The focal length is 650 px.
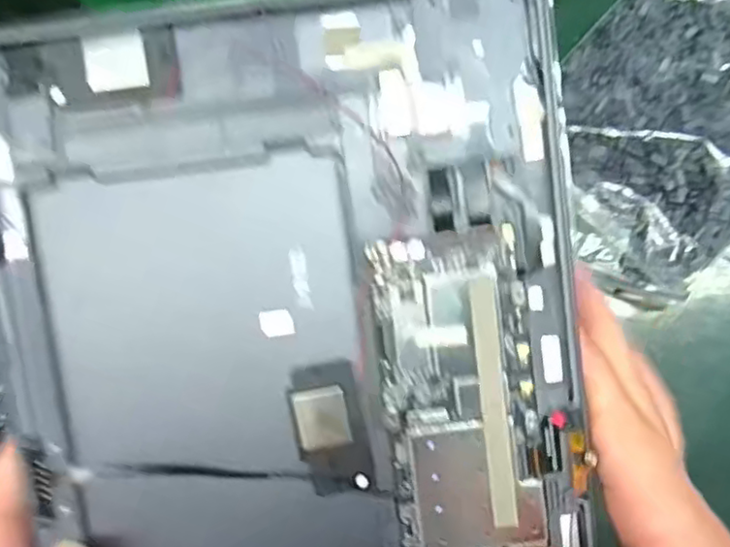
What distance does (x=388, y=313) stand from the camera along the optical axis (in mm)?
190

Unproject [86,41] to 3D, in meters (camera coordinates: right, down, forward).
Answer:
(-0.076, -0.063, 0.193)

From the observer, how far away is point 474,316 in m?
0.189

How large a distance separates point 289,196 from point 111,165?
0.170 feet

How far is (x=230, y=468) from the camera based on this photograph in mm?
199

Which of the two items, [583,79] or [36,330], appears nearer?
[36,330]

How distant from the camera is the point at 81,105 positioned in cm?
19.6

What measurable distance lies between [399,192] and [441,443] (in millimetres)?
75

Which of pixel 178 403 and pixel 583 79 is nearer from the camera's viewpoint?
pixel 178 403

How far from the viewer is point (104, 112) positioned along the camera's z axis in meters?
0.197

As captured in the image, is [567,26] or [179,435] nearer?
[179,435]

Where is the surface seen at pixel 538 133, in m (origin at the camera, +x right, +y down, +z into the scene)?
(0.050, -0.039, 0.190)

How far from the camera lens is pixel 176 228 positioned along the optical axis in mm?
199

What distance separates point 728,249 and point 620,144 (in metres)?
0.087

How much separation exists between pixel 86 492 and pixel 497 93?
0.170 metres

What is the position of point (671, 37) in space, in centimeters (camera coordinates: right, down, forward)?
(17.8, -13.4, 38.6)

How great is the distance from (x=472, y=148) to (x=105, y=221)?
109 mm

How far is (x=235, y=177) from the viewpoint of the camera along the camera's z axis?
0.644 feet

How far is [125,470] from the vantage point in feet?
0.649

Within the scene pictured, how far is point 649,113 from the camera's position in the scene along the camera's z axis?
0.378m
